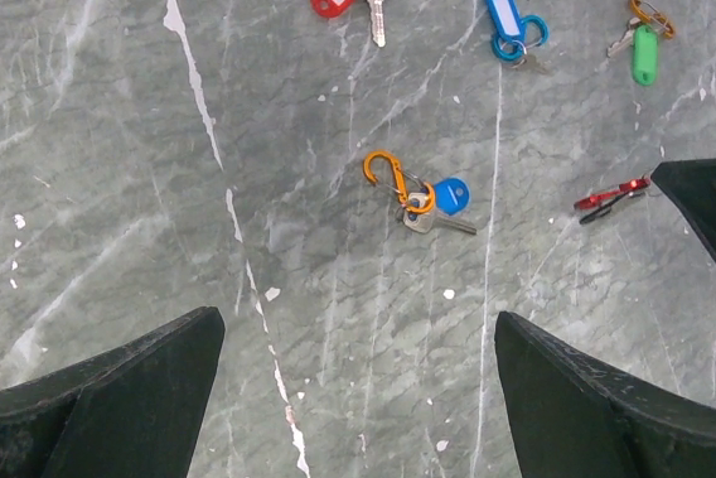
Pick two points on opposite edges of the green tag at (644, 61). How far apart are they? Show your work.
True size ≈ 4.8 cm
Edges: (644, 25), (644, 85)
Size in pixels = 85 − 25 = 60 px
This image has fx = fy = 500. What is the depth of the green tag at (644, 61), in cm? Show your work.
Distance from the camera = focal length × true size / size in pixels = 500 × 4.8 / 60 = 40.0 cm
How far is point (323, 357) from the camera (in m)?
0.288
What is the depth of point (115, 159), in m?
0.258
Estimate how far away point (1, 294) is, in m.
0.236
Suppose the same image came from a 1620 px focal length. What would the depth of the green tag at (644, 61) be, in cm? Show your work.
Distance from the camera = focal length × true size / size in pixels = 1620 × 4.8 / 60 = 129.6 cm
